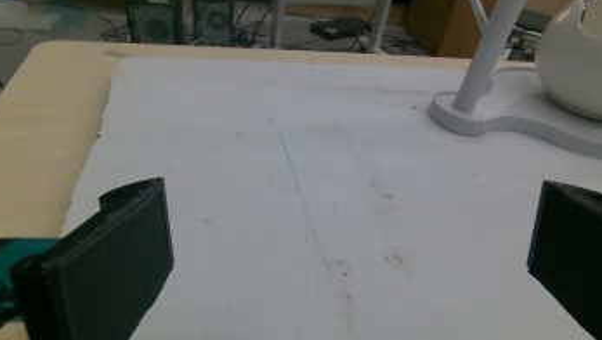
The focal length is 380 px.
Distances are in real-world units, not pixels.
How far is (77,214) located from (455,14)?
231.2 cm

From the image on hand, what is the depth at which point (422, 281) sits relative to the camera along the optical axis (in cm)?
20.7

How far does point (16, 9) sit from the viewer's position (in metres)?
1.980

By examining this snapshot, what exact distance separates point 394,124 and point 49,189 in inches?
10.59

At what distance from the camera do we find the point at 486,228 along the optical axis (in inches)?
9.74

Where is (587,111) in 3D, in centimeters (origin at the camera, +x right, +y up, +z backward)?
(28.3, 5.8, -36.2)

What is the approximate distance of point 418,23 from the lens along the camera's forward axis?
245.1cm

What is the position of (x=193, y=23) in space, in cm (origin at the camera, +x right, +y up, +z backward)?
(-44.1, 60.3, -156.4)

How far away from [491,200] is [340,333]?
162mm

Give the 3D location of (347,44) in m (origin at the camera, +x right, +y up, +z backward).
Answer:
(0.281, 0.750, -2.246)

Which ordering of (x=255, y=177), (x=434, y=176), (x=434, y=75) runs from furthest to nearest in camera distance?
(x=434, y=75)
(x=434, y=176)
(x=255, y=177)

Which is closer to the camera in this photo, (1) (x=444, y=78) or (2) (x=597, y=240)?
(2) (x=597, y=240)

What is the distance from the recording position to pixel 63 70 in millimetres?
371

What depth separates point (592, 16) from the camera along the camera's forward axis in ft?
1.211

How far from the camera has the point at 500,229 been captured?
0.814ft

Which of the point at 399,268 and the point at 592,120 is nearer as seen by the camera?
the point at 399,268

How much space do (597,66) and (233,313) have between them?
1.218ft

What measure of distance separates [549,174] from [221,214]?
0.269 metres

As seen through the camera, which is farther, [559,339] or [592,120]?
[592,120]

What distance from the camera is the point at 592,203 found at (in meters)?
0.077

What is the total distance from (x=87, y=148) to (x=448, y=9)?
2.280 meters

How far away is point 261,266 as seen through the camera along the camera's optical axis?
0.203m

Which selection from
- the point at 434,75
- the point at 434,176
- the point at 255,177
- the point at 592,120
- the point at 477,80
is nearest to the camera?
the point at 255,177
